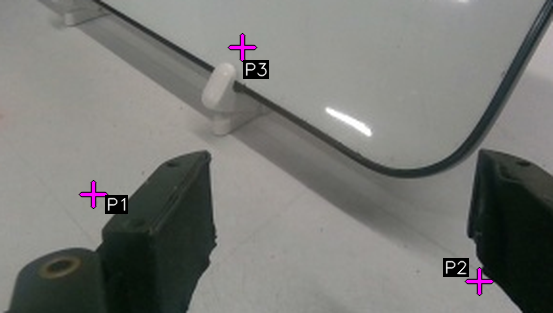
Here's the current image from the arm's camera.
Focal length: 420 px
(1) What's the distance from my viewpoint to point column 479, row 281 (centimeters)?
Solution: 15.1
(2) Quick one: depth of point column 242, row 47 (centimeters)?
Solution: 19.7
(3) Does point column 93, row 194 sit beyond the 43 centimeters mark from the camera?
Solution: No
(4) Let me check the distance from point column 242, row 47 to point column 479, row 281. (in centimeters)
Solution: 14.2
